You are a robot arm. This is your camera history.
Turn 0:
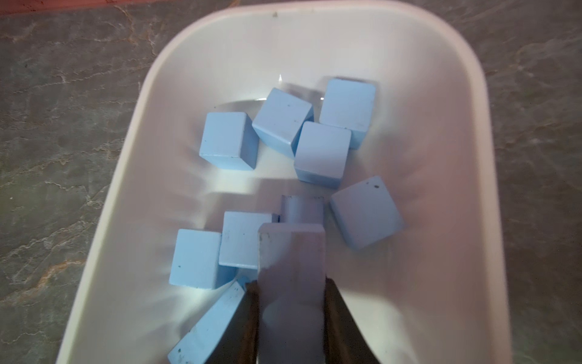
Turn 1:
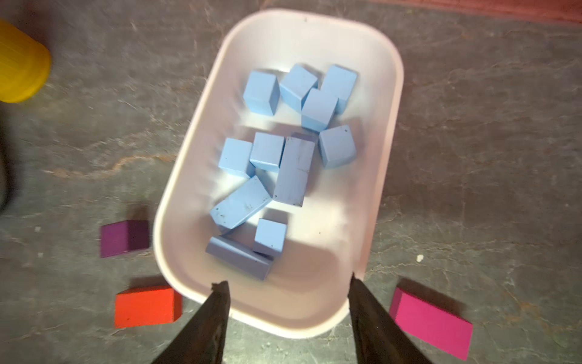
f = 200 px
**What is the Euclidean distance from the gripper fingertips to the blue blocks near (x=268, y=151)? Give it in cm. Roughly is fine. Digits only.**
13

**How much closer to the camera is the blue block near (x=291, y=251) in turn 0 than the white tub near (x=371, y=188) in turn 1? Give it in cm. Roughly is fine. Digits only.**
8

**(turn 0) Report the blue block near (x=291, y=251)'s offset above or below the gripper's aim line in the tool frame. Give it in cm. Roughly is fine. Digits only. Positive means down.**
-3

